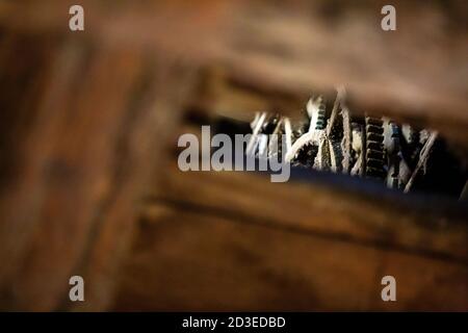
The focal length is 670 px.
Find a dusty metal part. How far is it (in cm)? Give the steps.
Location: (374, 149)
Opposite edges: (373, 118), (375, 177)
Apparent span = √((375 − 373)² + (177 − 118)²) = 59 px
Real span ≈ 5.0 cm
Depth = focal length × real span ÷ apparent span = 670 × 5.0 ÷ 59 = 56.8 cm
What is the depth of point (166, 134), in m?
0.227
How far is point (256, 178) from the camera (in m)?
0.248
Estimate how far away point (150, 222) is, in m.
0.257
